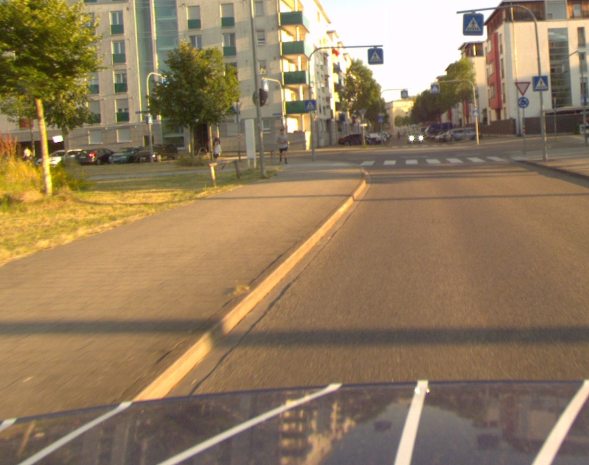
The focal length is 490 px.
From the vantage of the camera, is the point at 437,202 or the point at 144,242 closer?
the point at 144,242

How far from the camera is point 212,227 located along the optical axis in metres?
9.20

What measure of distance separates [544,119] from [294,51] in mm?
24750

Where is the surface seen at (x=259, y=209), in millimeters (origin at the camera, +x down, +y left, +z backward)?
(-500, 630, -10766)

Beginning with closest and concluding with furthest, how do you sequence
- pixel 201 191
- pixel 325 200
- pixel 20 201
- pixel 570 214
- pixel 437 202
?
pixel 570 214
pixel 437 202
pixel 325 200
pixel 20 201
pixel 201 191

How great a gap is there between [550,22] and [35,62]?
5010 cm

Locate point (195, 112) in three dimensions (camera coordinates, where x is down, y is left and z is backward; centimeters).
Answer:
(-638, 497, -2757)

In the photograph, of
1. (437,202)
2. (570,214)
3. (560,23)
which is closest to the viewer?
(570,214)

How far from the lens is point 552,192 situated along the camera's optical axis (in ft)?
35.1

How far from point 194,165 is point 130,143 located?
2769 centimetres

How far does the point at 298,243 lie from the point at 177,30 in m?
47.2

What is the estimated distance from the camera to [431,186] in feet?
44.1

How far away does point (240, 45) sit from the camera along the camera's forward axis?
4773 cm

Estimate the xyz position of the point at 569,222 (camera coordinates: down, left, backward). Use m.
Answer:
(-0.06, -4.46, -7.41)

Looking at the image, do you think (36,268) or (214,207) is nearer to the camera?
(36,268)

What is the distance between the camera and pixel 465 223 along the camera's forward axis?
26.2 feet

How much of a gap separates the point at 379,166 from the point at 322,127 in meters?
38.0

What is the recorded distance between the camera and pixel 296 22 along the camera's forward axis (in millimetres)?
45418

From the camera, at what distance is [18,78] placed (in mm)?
11420

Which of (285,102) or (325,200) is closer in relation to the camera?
(325,200)

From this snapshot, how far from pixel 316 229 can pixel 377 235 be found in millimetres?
990

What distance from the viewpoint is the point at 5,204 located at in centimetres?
1269

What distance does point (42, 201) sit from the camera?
1298cm
